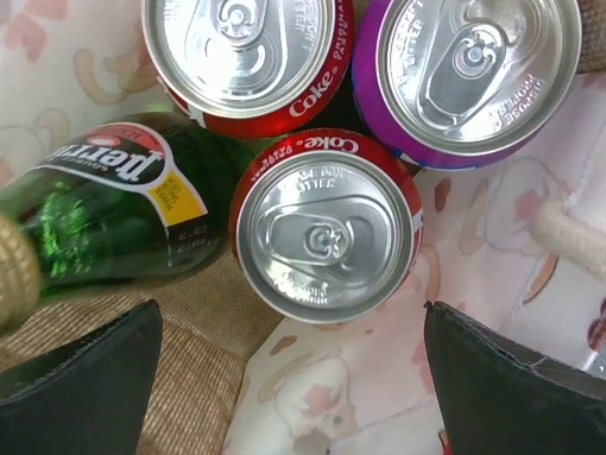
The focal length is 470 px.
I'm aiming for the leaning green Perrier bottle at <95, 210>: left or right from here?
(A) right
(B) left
B
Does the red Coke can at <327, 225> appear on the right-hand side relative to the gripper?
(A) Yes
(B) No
A
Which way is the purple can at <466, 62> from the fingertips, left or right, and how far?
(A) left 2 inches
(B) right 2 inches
B
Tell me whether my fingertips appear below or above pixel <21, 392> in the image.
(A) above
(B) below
A
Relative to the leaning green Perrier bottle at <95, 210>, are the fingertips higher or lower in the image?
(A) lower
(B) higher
A
